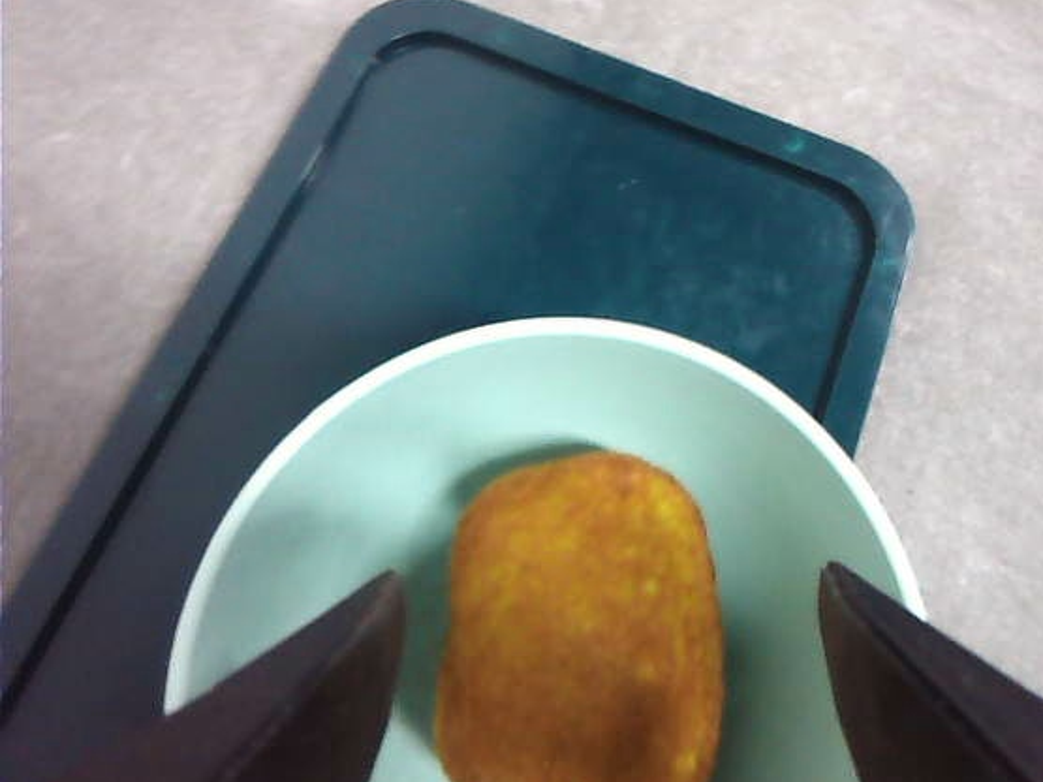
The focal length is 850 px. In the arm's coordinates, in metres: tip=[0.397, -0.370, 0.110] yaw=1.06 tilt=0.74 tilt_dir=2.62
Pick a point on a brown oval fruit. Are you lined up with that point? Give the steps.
Brown oval fruit: at (577, 715)
Spot straight below the gripper: (620, 618)
Error right in the image ≈ -0.007 m
Error up in the image ≈ -0.016 m
Image right, in the arm's axes = (cos(yaw), sin(yaw)) = (cos(1.06), sin(1.06)) = (0.489, 0.872)
Image up, in the arm's axes = (-sin(yaw), cos(yaw)) = (-0.872, 0.489)
Move = error right × image right + error up × image up = -0.007 × (0.489, 0.872) + (-0.016) × (-0.872, 0.489) = (0.011, -0.014) m
Goal = tip + move = (0.397, -0.370) + (0.011, -0.014) = (0.408, -0.384) m
Distance to move = √(0.011² + (-0.014)²) = 0.018 m
Lined up (within 0.02 m)? 0.018 < 0.02, so yes
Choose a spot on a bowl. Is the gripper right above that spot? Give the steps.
Bowl: at (365, 489)
Spot straight below the gripper: (620, 618)
Error right in the image ≈ -0.048 m
Error up in the image ≈ 0.025 m
Image right, in the arm's axes = (cos(yaw), sin(yaw)) = (cos(1.06), sin(1.06)) = (0.489, 0.872)
Image up, in the arm's axes = (-sin(yaw), cos(yaw)) = (-0.872, 0.489)
Move = error right × image right + error up × image up = -0.048 × (0.489, 0.872) + 0.025 × (-0.872, 0.489) = (-0.045, -0.030) m
Goal = tip + move = (0.397, -0.370) + (-0.045, -0.030) = (0.352, -0.400) m
Distance to move = √((-0.045)² + (-0.030)²) = 0.054 m
Lined up (within 0.02 m)? 0.054 ≥ 0.02, so no
